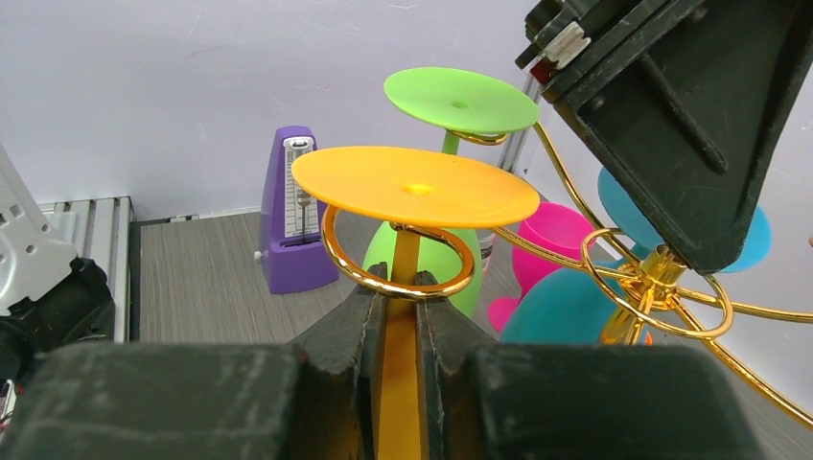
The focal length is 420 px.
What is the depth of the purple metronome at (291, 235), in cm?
53.4
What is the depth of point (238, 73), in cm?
59.2
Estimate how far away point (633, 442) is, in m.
0.030
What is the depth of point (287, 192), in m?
0.483
